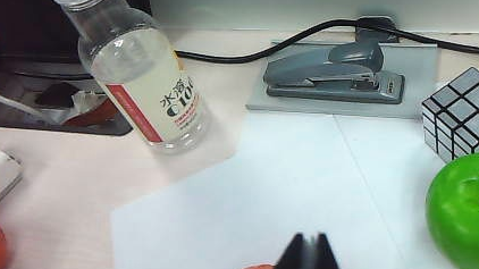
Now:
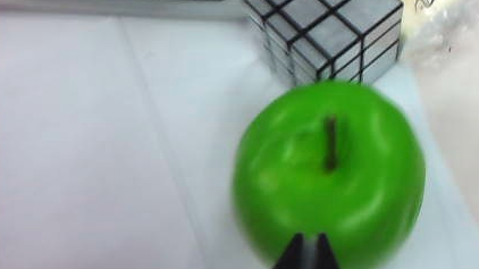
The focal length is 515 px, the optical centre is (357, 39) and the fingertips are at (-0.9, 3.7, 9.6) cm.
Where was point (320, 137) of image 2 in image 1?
out of view
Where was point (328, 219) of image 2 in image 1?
out of view
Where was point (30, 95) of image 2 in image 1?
[285, 162]
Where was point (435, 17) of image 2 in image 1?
out of view
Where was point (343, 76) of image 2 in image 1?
out of view
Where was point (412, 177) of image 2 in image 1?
out of view
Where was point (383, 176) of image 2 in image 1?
out of view
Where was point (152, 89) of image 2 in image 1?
[359, 160]
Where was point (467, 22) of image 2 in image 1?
out of view
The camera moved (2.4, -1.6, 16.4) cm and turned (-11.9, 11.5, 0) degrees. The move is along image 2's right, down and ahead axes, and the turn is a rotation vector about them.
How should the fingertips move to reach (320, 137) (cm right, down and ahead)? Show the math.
Match in image 1: out of view, so can't triangulate
Depth ~ 20.3 cm
Right of the camera = (x - centre x) * depth / focal length = (320 - 357) * 20.3 / 515 = -1.5 cm
Down from the camera = (y - centre y) * depth / focal length = (137 - 39) * 20.3 / 515 = 3.9 cm
Offset = (right, down, depth) - fingertips = (-1.5, 3.9, 20.3) - (-0.9, 3.7, 9.6) = (-0.6, 0.2, 10.7) cm
Between the fingers? no
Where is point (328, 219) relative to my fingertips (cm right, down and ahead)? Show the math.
Match in image 1: out of view, so can't triangulate
Depth ~ 18.7 cm
Right of the camera = (x - centre x) * depth / focal length = (328 - 357) * 18.7 / 515 = -1.1 cm
Down from the camera = (y - centre y) * depth / focal length = (219 - 39) * 18.7 / 515 = 6.5 cm
Offset = (right, down, depth) - fingertips = (-1.1, 6.5, 18.7) - (-0.9, 3.7, 9.6) = (-0.2, 2.8, 9.1) cm
Between the fingers? no
